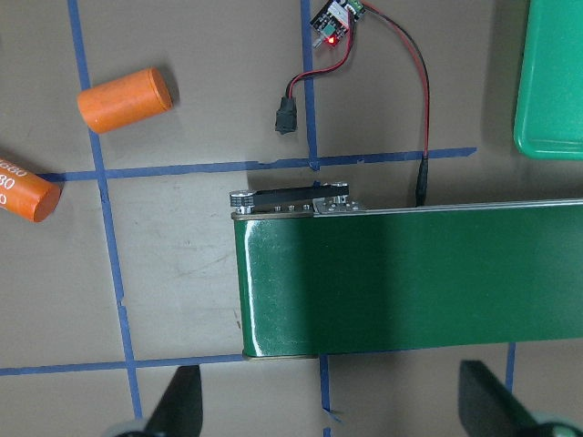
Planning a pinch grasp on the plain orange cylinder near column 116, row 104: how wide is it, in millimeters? 44 millimeters.
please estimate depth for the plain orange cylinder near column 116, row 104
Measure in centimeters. 41.8 centimeters.
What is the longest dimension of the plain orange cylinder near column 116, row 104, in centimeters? 8.7 centimeters.
